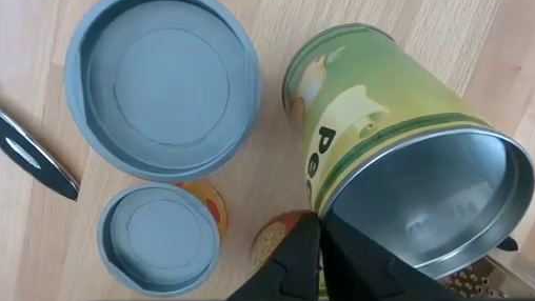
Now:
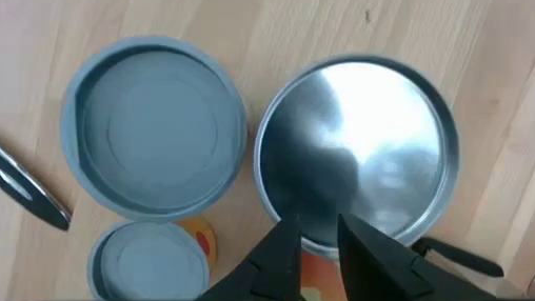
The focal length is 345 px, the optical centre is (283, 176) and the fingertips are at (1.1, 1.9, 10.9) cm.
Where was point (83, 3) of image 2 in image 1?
out of view
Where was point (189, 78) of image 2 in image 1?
[200, 30]
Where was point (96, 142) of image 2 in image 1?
[103, 99]
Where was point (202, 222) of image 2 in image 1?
[211, 187]
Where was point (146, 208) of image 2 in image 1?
[156, 167]
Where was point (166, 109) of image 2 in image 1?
[176, 64]
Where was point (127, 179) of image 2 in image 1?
[136, 138]
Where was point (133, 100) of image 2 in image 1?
[141, 53]
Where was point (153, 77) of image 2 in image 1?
[162, 28]
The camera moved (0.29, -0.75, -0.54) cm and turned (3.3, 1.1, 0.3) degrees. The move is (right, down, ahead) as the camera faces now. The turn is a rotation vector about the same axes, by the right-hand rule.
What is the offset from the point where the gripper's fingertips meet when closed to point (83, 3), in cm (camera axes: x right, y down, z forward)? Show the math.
In image 1: out of view, so can't triangulate
Estimated depth ≈ 23.0 cm
Right of the camera ≈ -13.5 cm
Down from the camera ≈ -11.7 cm
Offset = (right, down, depth) - fingertips = (-13.5, -11.7, 23.0) - (1.1, 1.9, 10.9) = (-14.6, -13.6, 12.1) cm
If I closed now, would that point be between the fingertips? no
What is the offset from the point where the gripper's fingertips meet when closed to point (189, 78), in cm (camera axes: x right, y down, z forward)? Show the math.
In image 1: (200, 30)
Lens distortion: small
With the camera's turn undone = (200, 30) rotated by (-3.3, -1.1, -0.3) degrees = (194, 53)
Parallax in y = 53 - 78 = -25 px
Pixels from centre = 53 - 176 = -123 px
Depth = (focal length * move down - pixels from centre * move ahead) / parallax = (345 * (-0.75) - (-123) * (-0.54)) / (-25) = (-258.75 - 66.42) / (-25) = -325.17 / (-25) = 13.0 cm
Right of the camera = (x - centre x) * depth / focal length = (189 - 283) * 13.0 / 345 = -3.5 cm
Down from the camera = (y - centre y) * depth / focal length = (78 - 176) * 13.0 / 345 = -3.7 cm
Offset = (right, down, depth) - fingertips = (-3.5, -3.7, 13.0) - (1.1, 1.9, 10.9) = (-4.6, -5.6, 2.1) cm
If I closed now, would that point be between the fingertips? no
